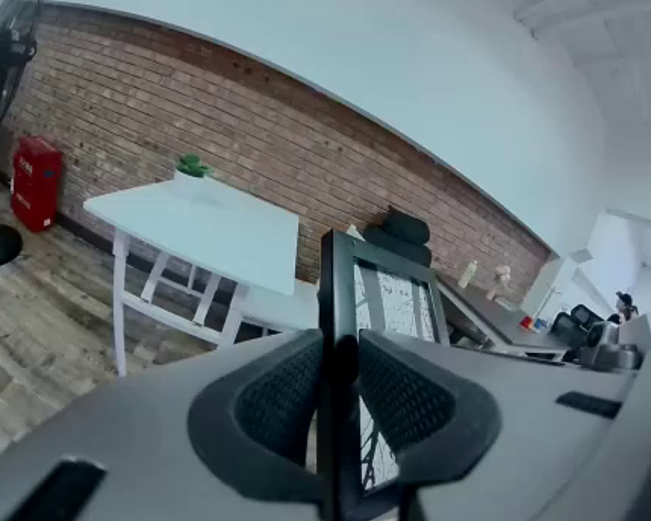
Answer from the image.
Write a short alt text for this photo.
Gripper holding a dark picture frame indoors
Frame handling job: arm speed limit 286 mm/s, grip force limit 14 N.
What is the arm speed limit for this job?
The arm speed limit is 286 mm/s.
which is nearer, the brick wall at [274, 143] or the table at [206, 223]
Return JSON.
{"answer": "table"}
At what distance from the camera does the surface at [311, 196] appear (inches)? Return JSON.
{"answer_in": 50.1}
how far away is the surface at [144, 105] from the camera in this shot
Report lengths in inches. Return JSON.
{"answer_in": 36.2}
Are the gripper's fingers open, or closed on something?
Closed on a dark frame
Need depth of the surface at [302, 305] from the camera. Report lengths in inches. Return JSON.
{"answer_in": 44.8}
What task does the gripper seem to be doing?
Handling a picture frame
